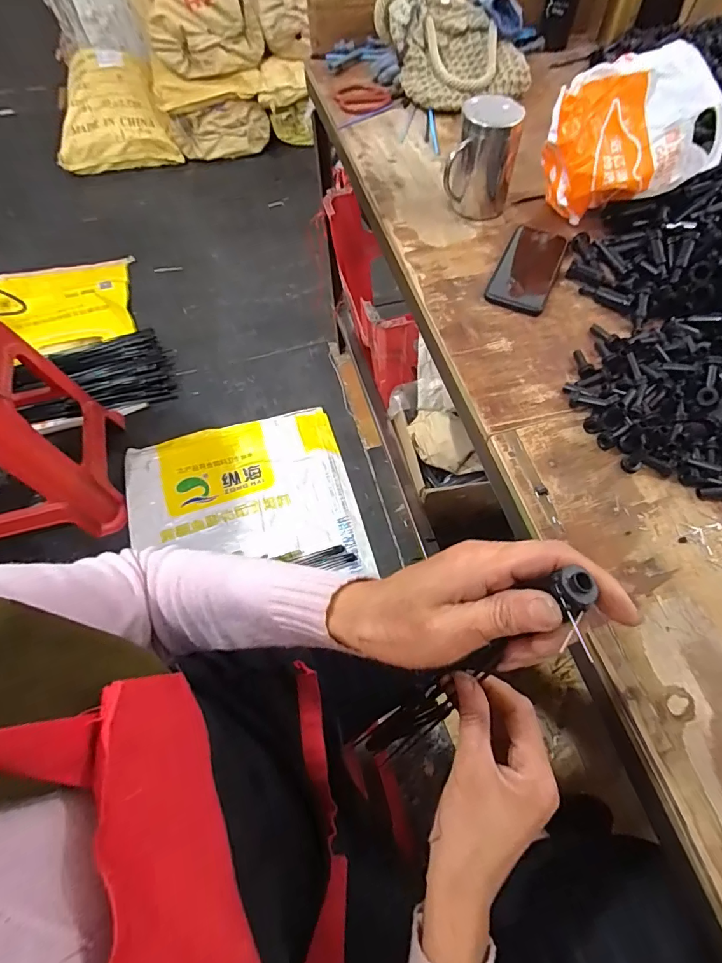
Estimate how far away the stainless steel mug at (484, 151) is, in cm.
60.0
